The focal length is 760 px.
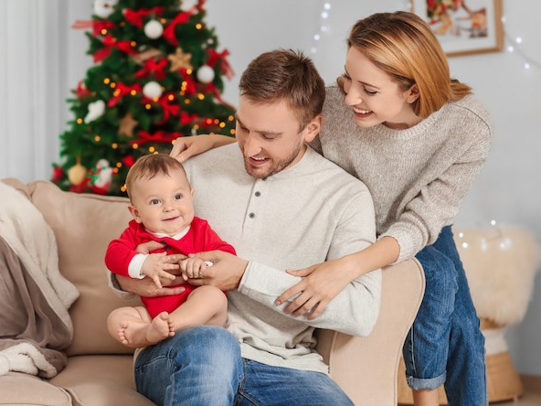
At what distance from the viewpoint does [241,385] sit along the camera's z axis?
1790mm

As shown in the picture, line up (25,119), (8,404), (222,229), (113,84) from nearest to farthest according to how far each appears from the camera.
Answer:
(8,404) < (222,229) < (113,84) < (25,119)

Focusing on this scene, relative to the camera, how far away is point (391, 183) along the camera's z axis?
2.14 meters

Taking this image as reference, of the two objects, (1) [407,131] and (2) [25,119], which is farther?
(2) [25,119]

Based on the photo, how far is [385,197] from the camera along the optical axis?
2.16 metres

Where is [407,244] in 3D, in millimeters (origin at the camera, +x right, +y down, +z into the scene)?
(350, 107, 1955)

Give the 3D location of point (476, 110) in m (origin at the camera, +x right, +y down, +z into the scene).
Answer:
(0.57, -0.25, 2.10)

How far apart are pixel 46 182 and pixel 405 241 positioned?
4.04 feet

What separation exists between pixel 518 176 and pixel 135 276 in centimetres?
251

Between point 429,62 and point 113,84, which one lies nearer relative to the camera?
point 429,62

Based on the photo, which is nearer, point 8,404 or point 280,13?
point 8,404

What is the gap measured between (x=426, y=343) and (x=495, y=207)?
191 cm

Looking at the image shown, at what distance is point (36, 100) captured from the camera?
4561mm

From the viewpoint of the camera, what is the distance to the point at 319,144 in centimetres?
220

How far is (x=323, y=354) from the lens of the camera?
77.8 inches

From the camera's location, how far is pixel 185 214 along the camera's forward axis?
1.88m

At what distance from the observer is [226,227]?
2019 mm

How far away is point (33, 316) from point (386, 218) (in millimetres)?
1048

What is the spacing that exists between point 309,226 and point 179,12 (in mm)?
2138

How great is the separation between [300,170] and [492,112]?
207cm

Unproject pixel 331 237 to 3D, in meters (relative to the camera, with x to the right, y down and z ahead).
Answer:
(0.16, 0.09, 1.98)

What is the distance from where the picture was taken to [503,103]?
380 centimetres

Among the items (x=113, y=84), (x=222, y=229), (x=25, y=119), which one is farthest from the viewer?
(x=25, y=119)
